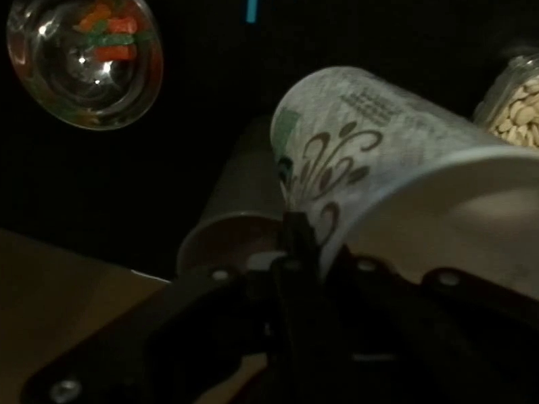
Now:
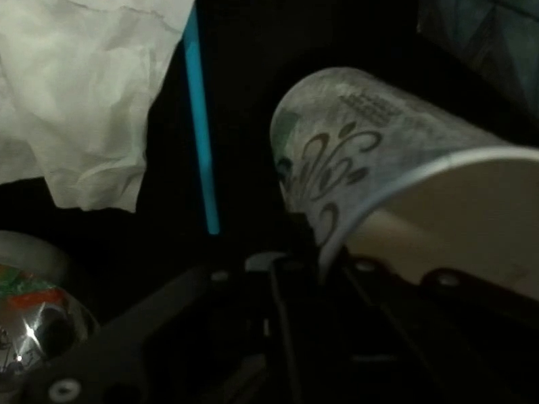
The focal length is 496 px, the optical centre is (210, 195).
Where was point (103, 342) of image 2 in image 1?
on the gripper
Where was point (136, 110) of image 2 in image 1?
out of view
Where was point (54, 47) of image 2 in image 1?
out of view
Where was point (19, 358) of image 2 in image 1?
[95, 82]
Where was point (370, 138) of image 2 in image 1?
moved
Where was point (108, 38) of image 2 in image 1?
out of view
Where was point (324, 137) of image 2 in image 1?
moved
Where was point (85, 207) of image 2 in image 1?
out of view
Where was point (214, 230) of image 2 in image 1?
[250, 21]
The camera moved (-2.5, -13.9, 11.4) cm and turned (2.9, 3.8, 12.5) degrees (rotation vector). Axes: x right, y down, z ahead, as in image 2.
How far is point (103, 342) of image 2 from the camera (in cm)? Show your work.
In image 1: it moves with the camera, so can't triangulate
Estimated depth ≈ 9.7 cm
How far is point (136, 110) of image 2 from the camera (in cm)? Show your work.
In image 1: out of view, so can't triangulate
Estimated depth ≈ 23.1 cm
